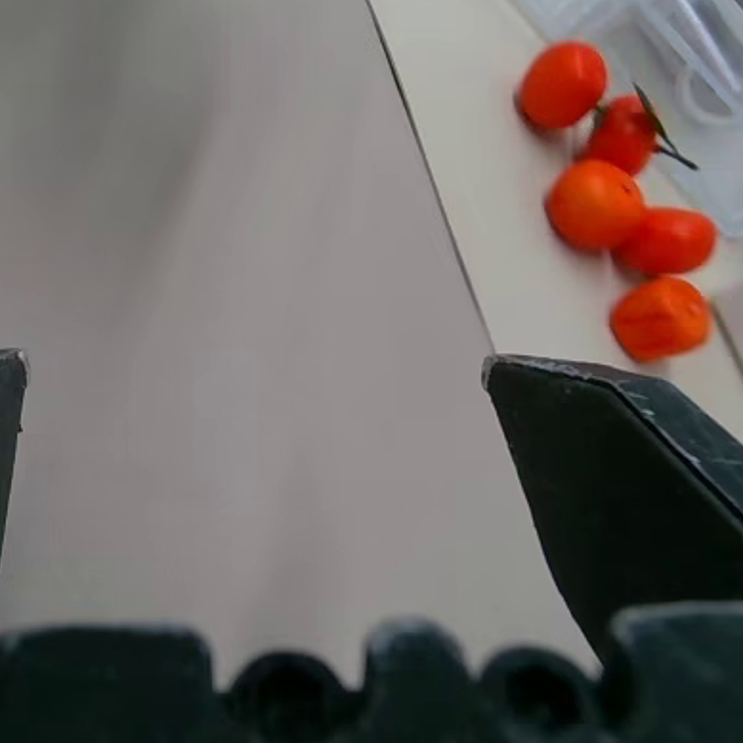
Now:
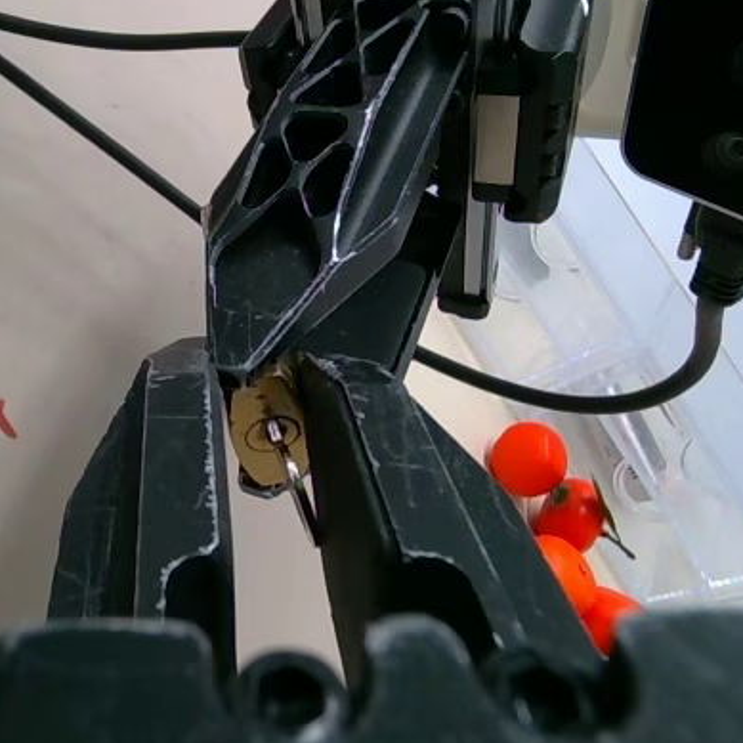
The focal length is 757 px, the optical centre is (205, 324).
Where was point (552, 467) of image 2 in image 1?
[588, 85]
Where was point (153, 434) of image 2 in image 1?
on the gripper
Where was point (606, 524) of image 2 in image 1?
[658, 137]
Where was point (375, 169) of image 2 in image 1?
out of view
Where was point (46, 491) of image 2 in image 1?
out of view
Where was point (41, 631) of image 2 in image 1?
on the gripper
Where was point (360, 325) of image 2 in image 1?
out of view
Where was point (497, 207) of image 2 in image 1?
out of view
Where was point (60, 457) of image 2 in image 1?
out of view
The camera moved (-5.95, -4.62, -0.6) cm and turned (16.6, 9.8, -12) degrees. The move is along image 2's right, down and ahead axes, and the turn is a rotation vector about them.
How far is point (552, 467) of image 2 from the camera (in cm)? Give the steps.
In image 1: (588, 85)
Lens distortion: small
Corrected for the turn = (588, 85) rotated by (-16.6, -9.8, 12) degrees = (443, 382)
Disparity in x = 443 − 552 = -109 px
Pixels from centre = 443 − 205 = 238 px
Depth = (focal length × move right − pixels from centre × move ahead) / disparity = (757 × (-5.95) − 238 × (-0.6)) / (-109) = (-4504.15 − (-142.8)) / (-109) = -4361.35 / (-109) = 40.0 cm
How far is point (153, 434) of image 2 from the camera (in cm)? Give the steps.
In image 1: it moves with the camera, so can't triangulate
Depth ≈ 7.4 cm
